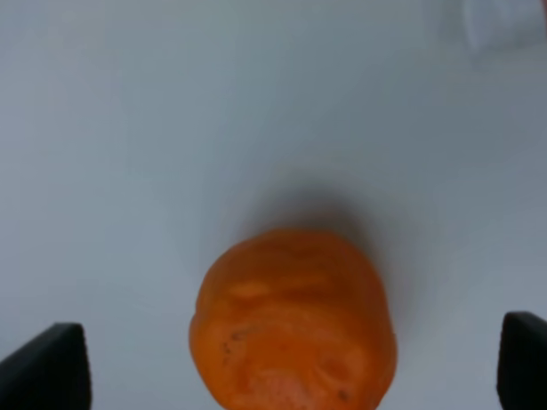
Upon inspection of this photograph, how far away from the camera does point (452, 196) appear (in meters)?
0.20

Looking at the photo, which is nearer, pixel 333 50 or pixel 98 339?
pixel 333 50

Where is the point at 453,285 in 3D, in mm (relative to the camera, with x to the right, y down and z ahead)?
(71, 32, 214)

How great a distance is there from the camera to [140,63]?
21.3 cm

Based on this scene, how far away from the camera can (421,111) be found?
0.654 ft

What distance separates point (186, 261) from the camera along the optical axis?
0.765ft

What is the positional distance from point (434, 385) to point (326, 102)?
0.413ft

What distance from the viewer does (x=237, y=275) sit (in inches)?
6.69

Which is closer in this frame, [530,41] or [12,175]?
[530,41]

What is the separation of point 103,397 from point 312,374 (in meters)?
0.14

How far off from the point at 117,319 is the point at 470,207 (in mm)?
160

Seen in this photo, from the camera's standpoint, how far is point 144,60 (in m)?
0.21

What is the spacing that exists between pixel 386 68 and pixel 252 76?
0.05 metres

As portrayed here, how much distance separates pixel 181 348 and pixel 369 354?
11.1 centimetres

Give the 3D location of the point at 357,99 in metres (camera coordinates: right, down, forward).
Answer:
(0.031, -0.039, 0.202)

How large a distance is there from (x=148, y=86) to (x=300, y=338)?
117mm

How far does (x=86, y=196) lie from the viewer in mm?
233

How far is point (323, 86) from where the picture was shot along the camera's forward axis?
0.666 feet

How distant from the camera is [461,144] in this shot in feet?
0.66

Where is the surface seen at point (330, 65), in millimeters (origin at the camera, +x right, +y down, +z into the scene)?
(21, -52, 201)

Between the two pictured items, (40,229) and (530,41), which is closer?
(530,41)
